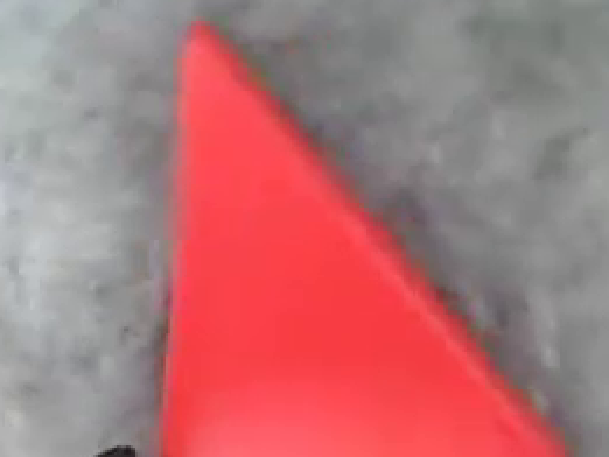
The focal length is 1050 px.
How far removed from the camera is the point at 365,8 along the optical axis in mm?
109

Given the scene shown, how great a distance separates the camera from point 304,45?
110 millimetres

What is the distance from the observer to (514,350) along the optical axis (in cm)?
12.2

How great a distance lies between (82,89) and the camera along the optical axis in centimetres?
11.0

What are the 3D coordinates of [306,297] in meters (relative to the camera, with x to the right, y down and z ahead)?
(0.000, 0.007, 0.106)

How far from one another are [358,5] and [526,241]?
32 millimetres

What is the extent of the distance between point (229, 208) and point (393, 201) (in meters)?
0.020

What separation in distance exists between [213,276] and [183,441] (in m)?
0.019

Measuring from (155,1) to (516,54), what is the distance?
0.122 ft

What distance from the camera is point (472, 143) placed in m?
0.114

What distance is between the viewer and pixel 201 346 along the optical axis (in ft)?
0.357

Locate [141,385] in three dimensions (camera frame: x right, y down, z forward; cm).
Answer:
(-1.9, 1.8, 12.2)

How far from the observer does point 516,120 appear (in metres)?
0.113

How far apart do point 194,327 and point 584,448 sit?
0.051 m

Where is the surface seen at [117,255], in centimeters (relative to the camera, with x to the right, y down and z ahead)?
(-2.1, 0.3, 11.6)

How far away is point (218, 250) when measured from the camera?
4.18 inches

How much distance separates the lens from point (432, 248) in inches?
4.63

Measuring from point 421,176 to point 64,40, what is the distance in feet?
0.131
